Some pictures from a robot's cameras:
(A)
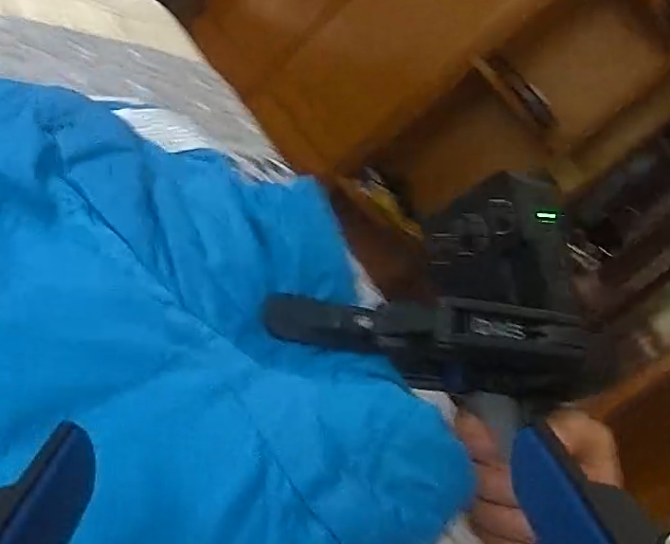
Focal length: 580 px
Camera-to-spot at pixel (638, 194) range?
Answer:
3.41m.
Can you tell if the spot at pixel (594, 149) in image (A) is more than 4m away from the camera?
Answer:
No.
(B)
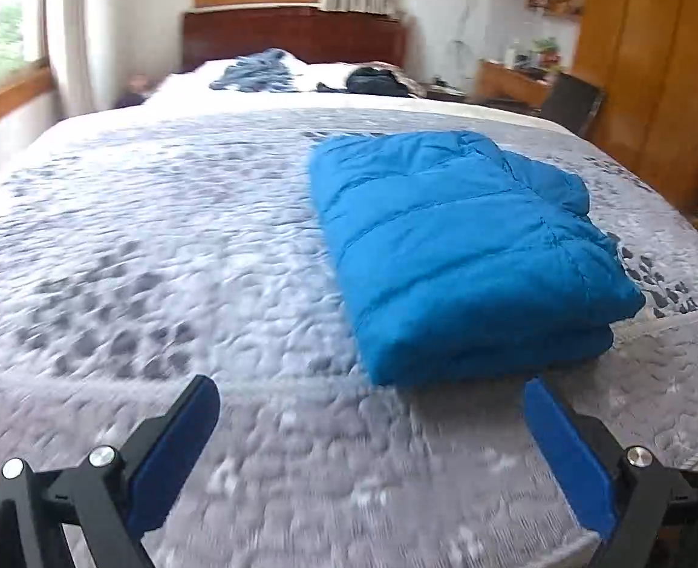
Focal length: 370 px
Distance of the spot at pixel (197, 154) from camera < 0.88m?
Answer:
Yes.
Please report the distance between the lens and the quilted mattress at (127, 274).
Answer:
0.31m.
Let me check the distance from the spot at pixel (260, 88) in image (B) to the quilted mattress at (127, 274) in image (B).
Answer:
2.18m.
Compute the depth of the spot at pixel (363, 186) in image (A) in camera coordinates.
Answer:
1.68m.
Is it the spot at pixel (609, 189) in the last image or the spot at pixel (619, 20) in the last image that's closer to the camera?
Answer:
The spot at pixel (609, 189) in the last image.
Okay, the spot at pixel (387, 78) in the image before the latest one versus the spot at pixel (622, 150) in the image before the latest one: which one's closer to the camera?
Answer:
The spot at pixel (387, 78) in the image before the latest one.
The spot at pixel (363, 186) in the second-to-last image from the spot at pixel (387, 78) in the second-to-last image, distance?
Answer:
0.33m.
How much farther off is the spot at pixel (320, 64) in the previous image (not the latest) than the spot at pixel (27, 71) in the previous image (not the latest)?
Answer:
1.16m.
